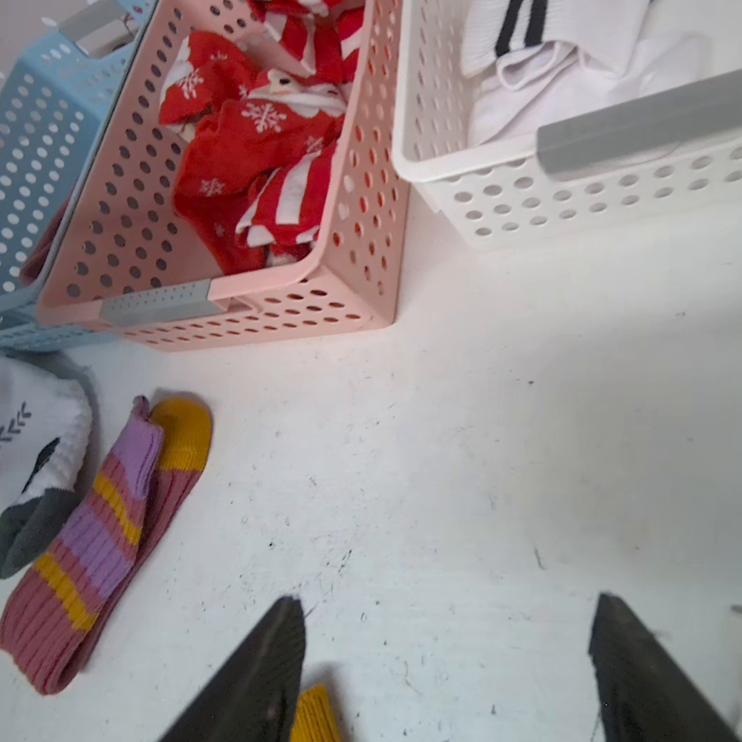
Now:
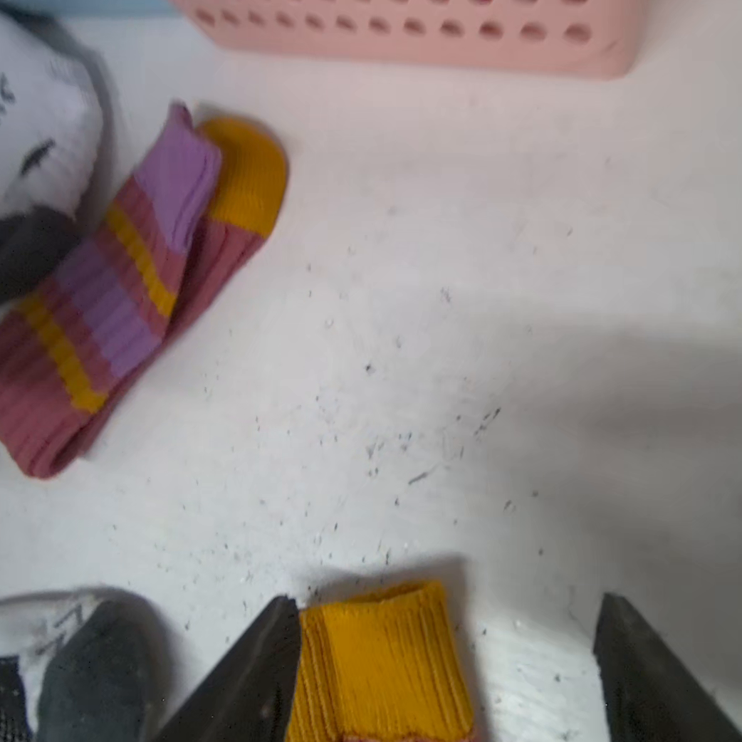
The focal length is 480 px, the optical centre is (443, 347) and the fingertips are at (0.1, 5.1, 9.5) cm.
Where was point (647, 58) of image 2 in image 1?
[404, 311]
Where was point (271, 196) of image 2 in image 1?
[202, 443]
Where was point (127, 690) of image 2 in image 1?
out of view
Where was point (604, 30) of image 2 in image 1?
[363, 313]
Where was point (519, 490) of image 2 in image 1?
[368, 603]
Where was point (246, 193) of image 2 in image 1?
[183, 447]
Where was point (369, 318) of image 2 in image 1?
[269, 509]
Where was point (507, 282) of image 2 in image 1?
[347, 463]
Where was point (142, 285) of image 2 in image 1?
[120, 526]
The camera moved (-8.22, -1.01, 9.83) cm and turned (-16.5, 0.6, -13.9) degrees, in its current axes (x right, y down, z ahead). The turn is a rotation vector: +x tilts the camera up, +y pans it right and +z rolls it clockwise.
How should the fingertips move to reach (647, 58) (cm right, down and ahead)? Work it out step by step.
In image 1: (404, 311)
Lens distortion: small
Corrected for the turn = (404, 311) rotated by (16.5, -0.6, 13.9) degrees = (424, 156)
Shift in x = 424 - 647 = -223 px
Pixels from centre = 424 - 443 = -19 px
Depth = (focal length * move right - pixels from centre * move ahead) / shift = (480 * (-8.22) - (-19) * 9.83) / (-223) = (-3945.6 - (-186.77)) / (-223) = -3758.83 / (-223) = 16.9 cm
Right of the camera ~ 7.2 cm
Down from the camera ~ -9.5 cm
Offset = (right, down, depth) - fingertips = (7.2, -9.5, 16.9) - (0.1, 5.1, 9.5) = (7.1, -14.6, 7.4) cm
Is that point where the fingertips would close? no
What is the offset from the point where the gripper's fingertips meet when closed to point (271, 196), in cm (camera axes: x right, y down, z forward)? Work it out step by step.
In image 1: (202, 443)
Lens distortion: small
Corrected for the turn = (202, 443) rotated by (16.5, -0.6, 13.9) degrees = (196, 243)
Shift in x = 196 - 271 = -75 px
Pixels from centre = 196 - 443 = -247 px
Depth = (focal length * move right - pixels from centre * move ahead) / shift = (480 * (-8.22) - (-247) * 9.83) / (-75) = (-3945.6 - (-2428.01)) / (-75) = -1517.59 / (-75) = 20.2 cm
Right of the camera ~ -7.3 cm
Down from the camera ~ -5.9 cm
Offset = (right, down, depth) - fingertips = (-7.3, -5.9, 20.2) - (0.1, 5.1, 9.5) = (-7.4, -11.0, 10.7) cm
Is that point where the fingertips would close? no
